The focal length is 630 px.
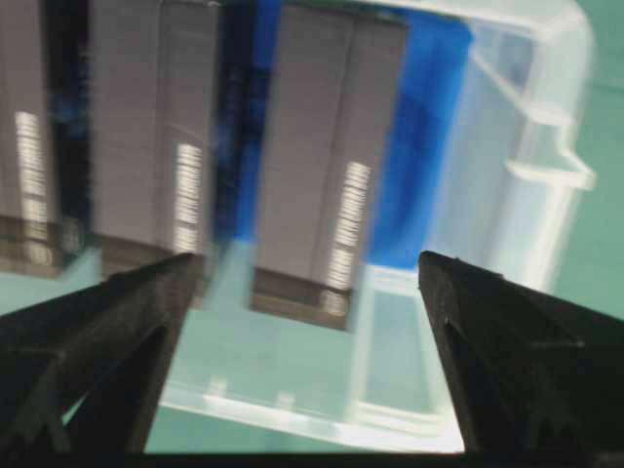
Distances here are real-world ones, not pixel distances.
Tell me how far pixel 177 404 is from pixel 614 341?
0.218m

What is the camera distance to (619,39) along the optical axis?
13.65 inches

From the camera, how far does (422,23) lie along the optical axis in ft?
1.070

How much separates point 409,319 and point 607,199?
0.479 ft

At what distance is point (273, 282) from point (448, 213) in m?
0.113

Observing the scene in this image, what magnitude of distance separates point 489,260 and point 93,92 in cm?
17.9

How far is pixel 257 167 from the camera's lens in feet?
1.160

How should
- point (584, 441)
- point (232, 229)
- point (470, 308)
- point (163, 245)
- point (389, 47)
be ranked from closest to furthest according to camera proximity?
point (584, 441) < point (470, 308) < point (389, 47) < point (163, 245) < point (232, 229)

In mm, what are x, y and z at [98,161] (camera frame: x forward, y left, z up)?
(285, 94, 36)

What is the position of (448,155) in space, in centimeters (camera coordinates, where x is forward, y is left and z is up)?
(35.0, -7.7, 4.8)

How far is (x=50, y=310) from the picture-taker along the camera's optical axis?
0.107 metres

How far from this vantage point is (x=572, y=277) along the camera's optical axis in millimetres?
405

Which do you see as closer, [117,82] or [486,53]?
[117,82]

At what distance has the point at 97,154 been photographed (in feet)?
0.931

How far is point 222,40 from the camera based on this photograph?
0.863 ft

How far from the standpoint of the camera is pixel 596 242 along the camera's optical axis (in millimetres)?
394

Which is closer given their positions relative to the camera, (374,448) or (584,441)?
(584,441)

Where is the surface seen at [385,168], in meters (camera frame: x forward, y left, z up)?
(0.359, -0.044, 0.042)

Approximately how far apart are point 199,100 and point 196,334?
0.114 metres

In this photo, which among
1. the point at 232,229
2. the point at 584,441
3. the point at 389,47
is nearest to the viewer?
the point at 584,441

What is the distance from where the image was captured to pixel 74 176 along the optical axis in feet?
1.043

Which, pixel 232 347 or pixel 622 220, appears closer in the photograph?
pixel 232 347

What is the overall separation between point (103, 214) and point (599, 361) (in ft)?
0.824
